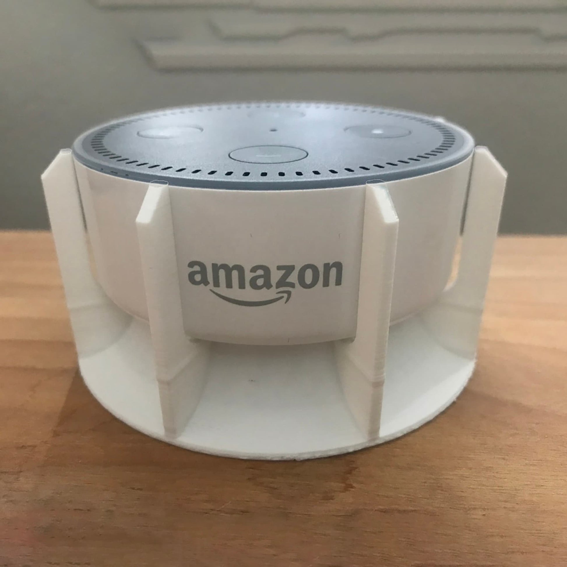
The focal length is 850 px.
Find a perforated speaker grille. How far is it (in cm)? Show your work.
Location: (274, 144)
Endpoints: (73, 147), (473, 144)
Apparent size = √((473 - 73)² + (147 - 144)²) = 400 px
Physical size ≈ 8.5 cm
Distance = focal length × physical size / apparent size = 850 × 8.5 / 400 = 18.1 cm
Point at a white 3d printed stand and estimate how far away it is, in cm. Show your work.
Location: (276, 376)
Endpoints: (76, 342), (477, 338)
Apparent size = √((477 - 76)² + (342 - 338)²) = 401 px
Physical size ≈ 8.5 cm
Distance = focal length × physical size / apparent size = 850 × 8.5 / 401 = 18.0 cm
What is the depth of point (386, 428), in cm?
17.4
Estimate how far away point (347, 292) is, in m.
0.163
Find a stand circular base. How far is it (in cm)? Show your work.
Location: (278, 396)
Endpoints: (96, 396), (459, 393)
Apparent size = √((459 - 96)² + (396 - 393)²) = 363 px
Physical size ≈ 7.7 cm
Distance = focal length × physical size / apparent size = 850 × 7.7 / 363 = 18.0 cm
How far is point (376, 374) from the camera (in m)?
0.163
